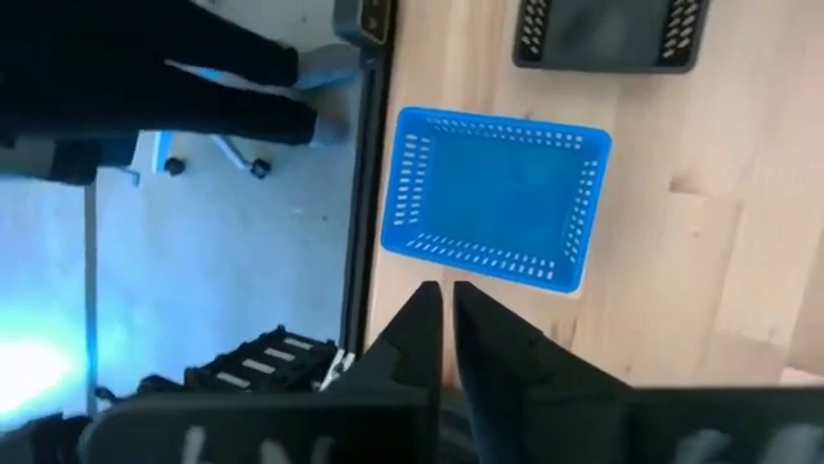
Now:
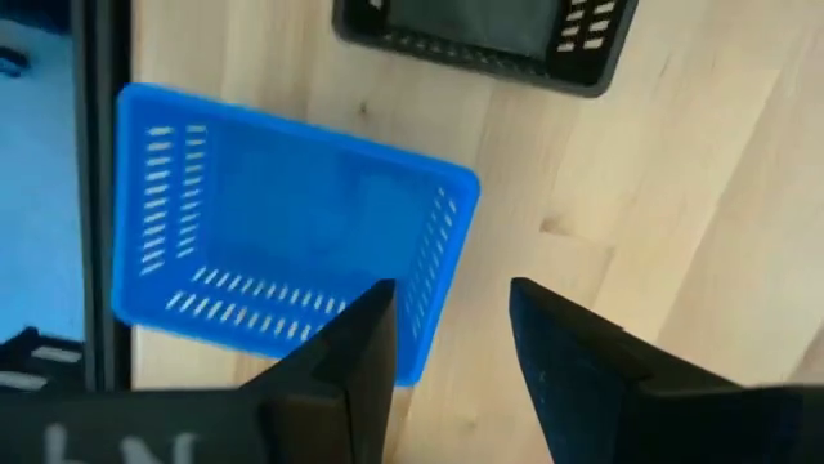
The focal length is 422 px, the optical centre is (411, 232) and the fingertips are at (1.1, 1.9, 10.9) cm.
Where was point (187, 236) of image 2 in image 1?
[415, 209]
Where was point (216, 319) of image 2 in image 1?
[437, 252]
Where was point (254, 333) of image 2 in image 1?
[460, 259]
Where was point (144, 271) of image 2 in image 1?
[396, 222]
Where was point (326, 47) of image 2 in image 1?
[504, 74]
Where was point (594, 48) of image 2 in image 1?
[684, 45]
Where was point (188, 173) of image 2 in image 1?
[420, 167]
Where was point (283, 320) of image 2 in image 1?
[478, 257]
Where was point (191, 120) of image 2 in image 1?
[429, 128]
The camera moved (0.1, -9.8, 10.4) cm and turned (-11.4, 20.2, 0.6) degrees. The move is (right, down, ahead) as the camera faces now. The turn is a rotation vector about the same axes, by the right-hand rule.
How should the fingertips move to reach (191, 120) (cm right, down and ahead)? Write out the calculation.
In image 1: (429, 128)
Lens distortion: small
With the camera's turn undone = (429, 128) rotated by (11.4, -20.2, -0.6) degrees = (269, 25)
Disparity in y = 25 - 120 = -95 px
Pixels from centre = 25 - 232 = -207 px
Depth = (focal length · move down - pixels from centre · move ahead) / disparity = (422 · (-9.8) - (-207) · 10.4) / (-95) = (-4135.6 - (-2152.8)) / (-95) = -1982.8 / (-95) = 20.9 cm
Right of the camera = (x - centre x) · depth / focal length = (191 - 411) · 20.9 / 422 = -10.9 cm
Down from the camera = (y - centre y) · depth / focal length = (120 - 232) · 20.9 / 422 = -5.5 cm
From the fingertips = (right, down, depth) - fingertips = (-10.9, -5.5, 20.9) - (1.1, 1.9, 10.9) = (-12.0, -7.4, 10.0) cm
Between the fingers? no
